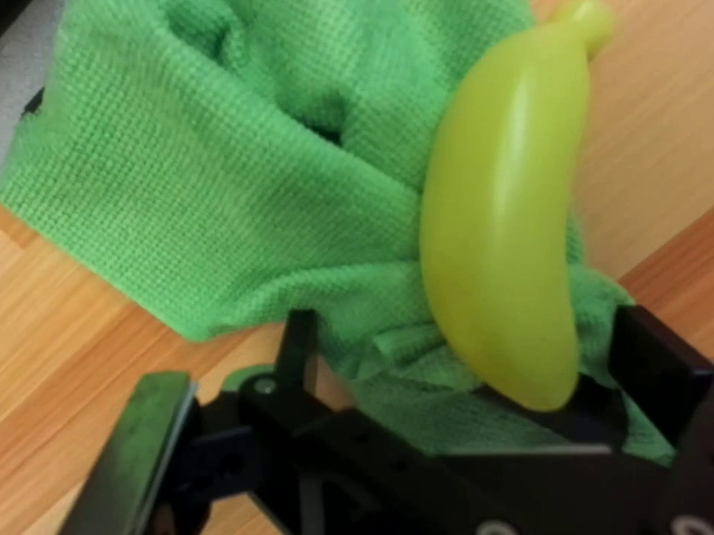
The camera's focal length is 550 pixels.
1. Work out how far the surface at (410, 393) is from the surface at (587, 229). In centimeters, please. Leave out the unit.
6.7
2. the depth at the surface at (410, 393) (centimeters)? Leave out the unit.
15.4
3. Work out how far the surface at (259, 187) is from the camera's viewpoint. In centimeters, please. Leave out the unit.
13.7
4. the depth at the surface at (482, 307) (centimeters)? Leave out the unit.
11.9
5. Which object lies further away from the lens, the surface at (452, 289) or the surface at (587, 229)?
surface at (587, 229)
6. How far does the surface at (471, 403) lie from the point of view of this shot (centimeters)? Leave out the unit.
15.0
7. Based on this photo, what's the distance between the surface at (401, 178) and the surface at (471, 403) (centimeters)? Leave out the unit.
6.5
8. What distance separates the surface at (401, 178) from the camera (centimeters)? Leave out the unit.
14.0
